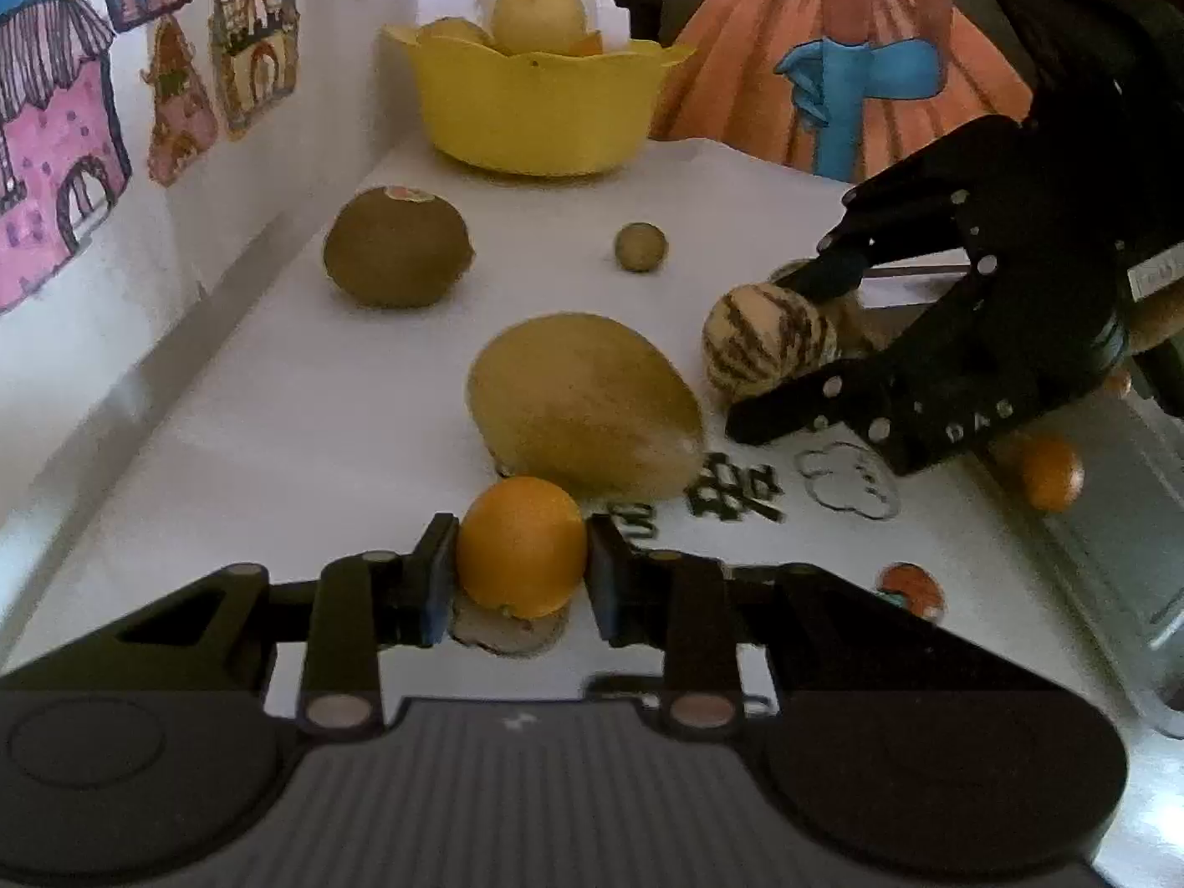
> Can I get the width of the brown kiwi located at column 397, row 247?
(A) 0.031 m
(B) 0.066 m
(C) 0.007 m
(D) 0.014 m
B
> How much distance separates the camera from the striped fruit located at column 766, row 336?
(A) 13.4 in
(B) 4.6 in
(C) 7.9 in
C
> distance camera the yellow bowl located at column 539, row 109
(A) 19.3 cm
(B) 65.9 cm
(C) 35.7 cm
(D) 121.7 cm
C
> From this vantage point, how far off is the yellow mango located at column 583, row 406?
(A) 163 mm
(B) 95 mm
A
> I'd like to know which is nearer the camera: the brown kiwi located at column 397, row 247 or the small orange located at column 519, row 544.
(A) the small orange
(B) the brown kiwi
A
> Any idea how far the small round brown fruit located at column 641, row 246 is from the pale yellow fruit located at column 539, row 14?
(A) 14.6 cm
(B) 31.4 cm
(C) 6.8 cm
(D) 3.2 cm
A
